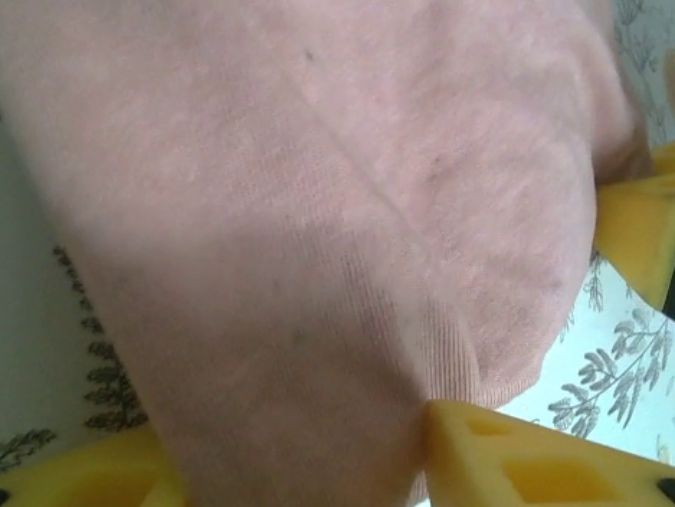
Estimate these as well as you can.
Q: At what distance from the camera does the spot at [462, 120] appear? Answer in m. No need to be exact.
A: 0.13
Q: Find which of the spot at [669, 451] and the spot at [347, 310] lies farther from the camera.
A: spot at [669, 451]
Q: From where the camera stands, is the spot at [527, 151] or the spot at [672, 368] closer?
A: spot at [527, 151]
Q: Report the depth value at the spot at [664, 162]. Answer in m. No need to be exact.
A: 0.19
